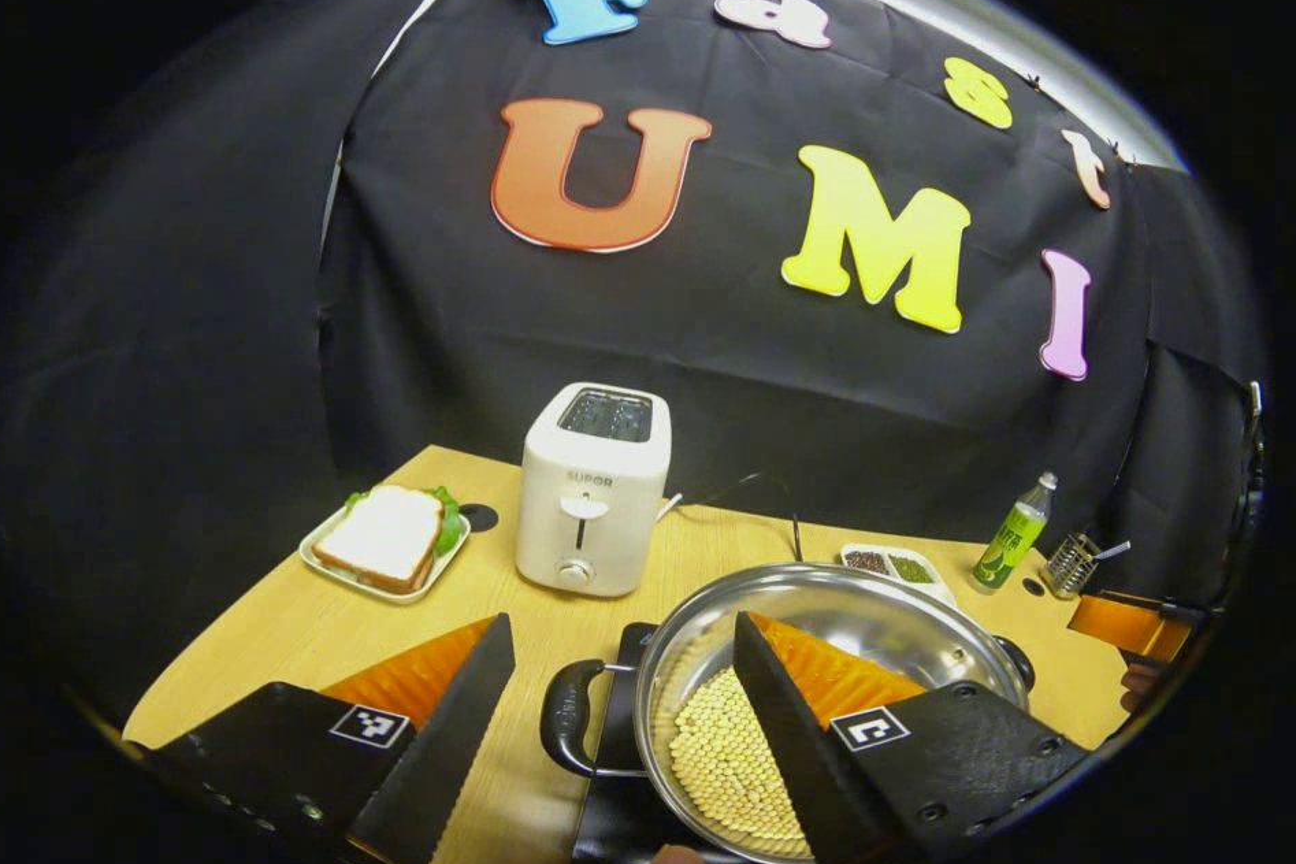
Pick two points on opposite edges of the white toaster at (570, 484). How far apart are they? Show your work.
Real size ≈ 11.1 cm
Edges: (521, 475), (661, 501)
Size in pixels = √((661 − 521)² + (501 − 475)²) = 142 px
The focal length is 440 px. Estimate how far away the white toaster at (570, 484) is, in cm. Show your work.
Depth = focal length × real size / size in pixels = 440 × 11.1 / 142 = 34.4 cm
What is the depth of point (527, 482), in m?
0.334
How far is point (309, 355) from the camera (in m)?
0.518
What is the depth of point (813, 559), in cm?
49.1
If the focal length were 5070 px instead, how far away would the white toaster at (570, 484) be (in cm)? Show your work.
Depth = focal length × real size / size in pixels = 5070 × 11.1 / 142 = 396.3 cm
